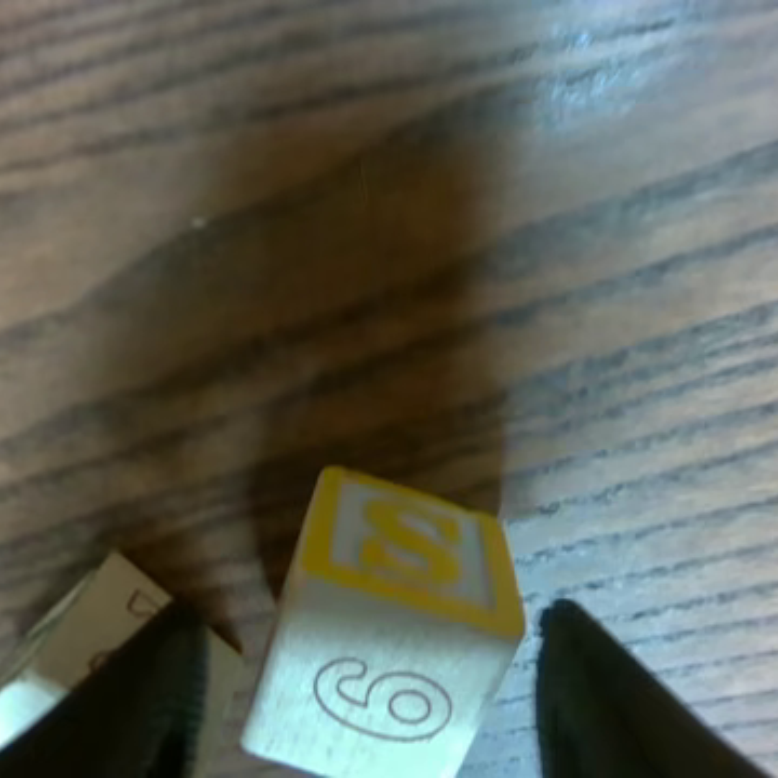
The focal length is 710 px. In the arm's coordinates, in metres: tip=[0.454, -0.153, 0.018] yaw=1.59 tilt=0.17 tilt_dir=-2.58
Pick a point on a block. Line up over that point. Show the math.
Block: pixel (398, 619)
Where the gripper would land: (355, 639)
Error right in the image: about 0.006 m
Error up in the image: about 0.010 m
Image right, in the arm's axes = (cos(yaw), sin(yaw)) = (cos(1.59), sin(1.59)) = (-0.019, 1.000)
Image up, in the arm's axes = (-sin(yaw), cos(yaw)) = (-1.000, -0.019)
Move = error right * image right + error up * image up = 0.006 * (-0.019, 1.000) + 0.010 * (-1.000, -0.019) = (-0.010, 0.006) m
Target = tip + move = (0.454, -0.153) + (-0.010, 0.006) = (0.444, -0.147) m
Length of the move = sqrt((-0.010)^2 + 0.006^2) = 0.012 m
Lined up before the move (within 0.02 m)? 0.012 < 0.02, so yes
